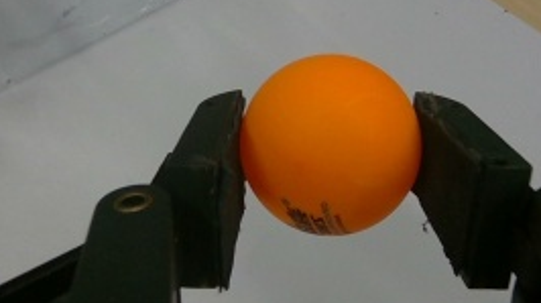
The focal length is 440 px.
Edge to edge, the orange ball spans 3 cm.
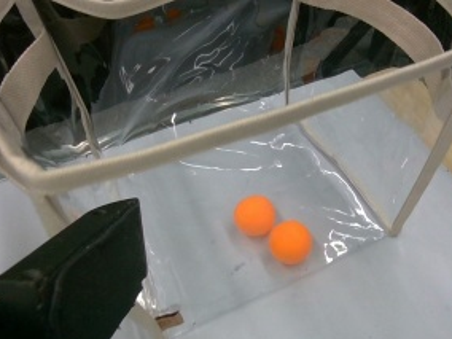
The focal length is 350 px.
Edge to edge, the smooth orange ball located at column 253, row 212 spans 4 cm.
